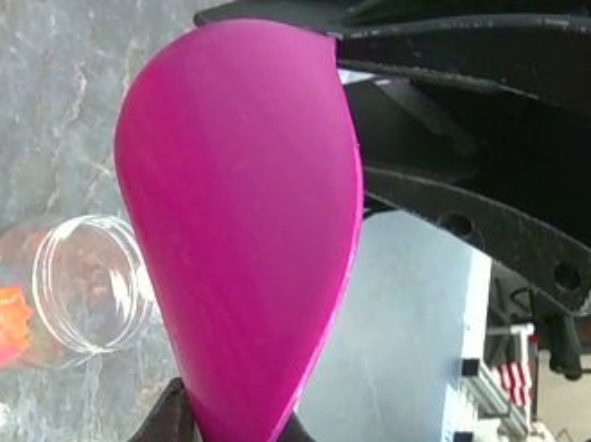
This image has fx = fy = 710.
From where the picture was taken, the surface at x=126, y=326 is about 327 millimetres away.
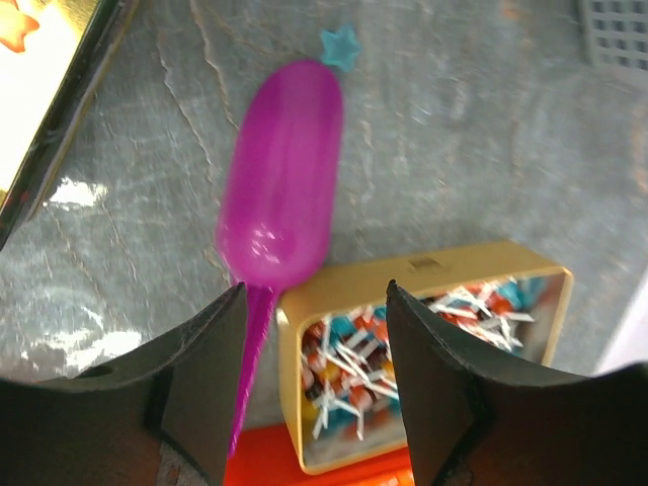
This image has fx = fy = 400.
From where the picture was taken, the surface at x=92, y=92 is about 175 millimetres away.
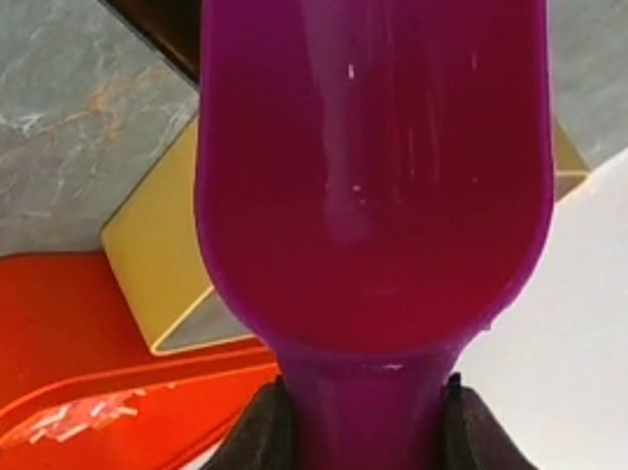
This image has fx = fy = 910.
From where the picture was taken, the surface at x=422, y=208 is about 118 millimetres away.
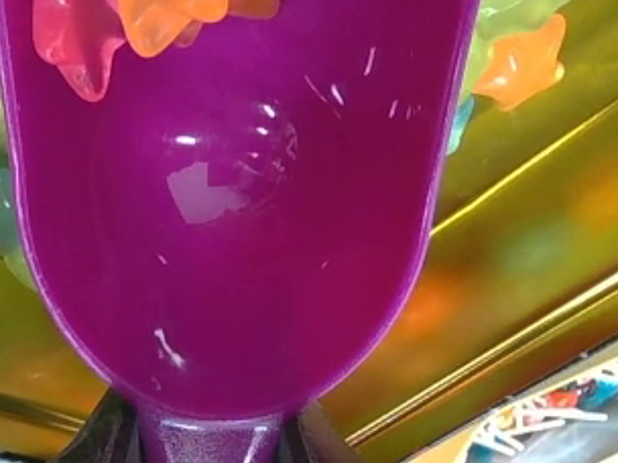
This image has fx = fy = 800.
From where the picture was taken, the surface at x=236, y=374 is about 114 millimetres away.
